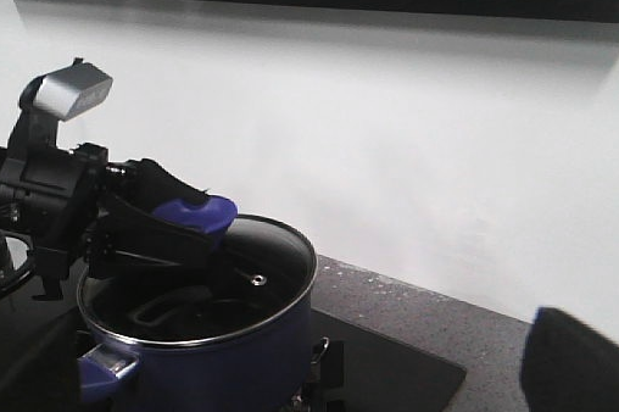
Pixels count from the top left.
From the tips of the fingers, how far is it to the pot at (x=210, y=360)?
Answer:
around 26.6 centimetres
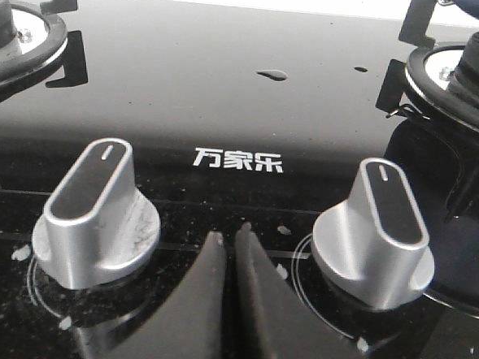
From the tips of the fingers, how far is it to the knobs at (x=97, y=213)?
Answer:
around 4.3 centimetres
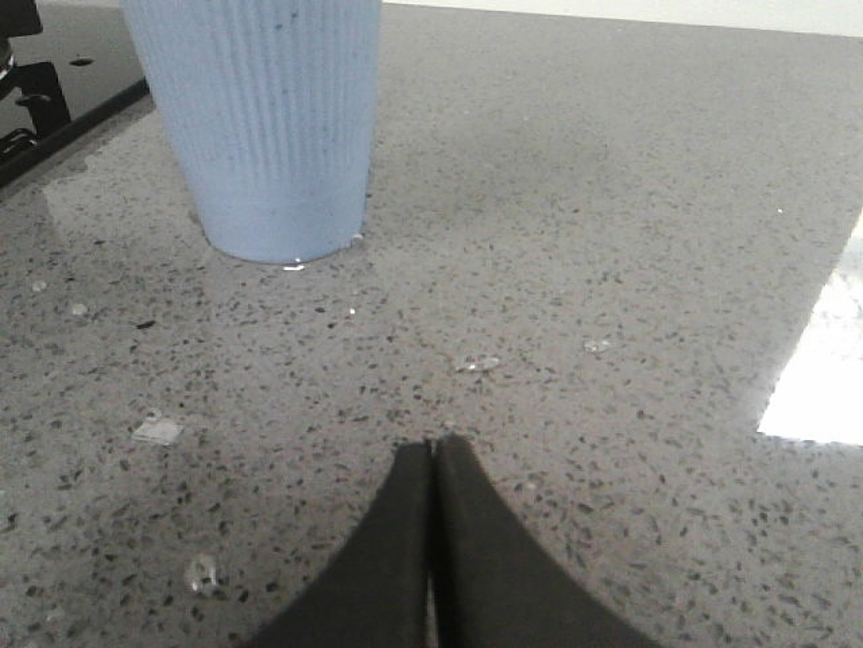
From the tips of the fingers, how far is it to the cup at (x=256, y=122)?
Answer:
around 12.0 centimetres
